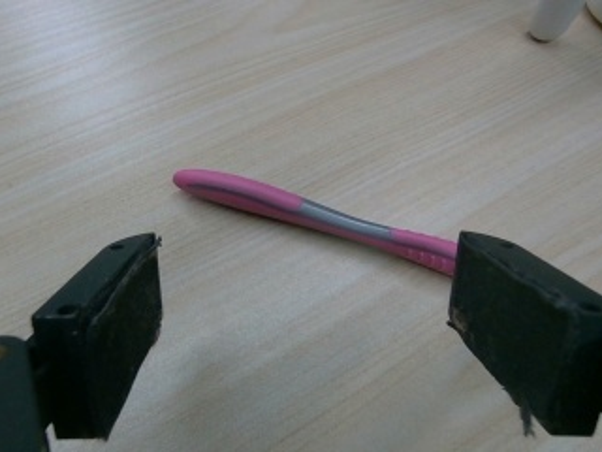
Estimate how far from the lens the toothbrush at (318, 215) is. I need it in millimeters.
Roughly 139 millimeters.
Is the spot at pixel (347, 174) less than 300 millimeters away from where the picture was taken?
Yep.
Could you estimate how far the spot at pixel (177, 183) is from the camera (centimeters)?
Roughly 14.4 centimeters.
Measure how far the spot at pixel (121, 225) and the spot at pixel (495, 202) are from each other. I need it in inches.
Roughly 5.4 inches.
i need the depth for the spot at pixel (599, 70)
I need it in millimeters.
Roughly 198 millimeters.
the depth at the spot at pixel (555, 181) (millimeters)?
Roughly 161 millimeters.
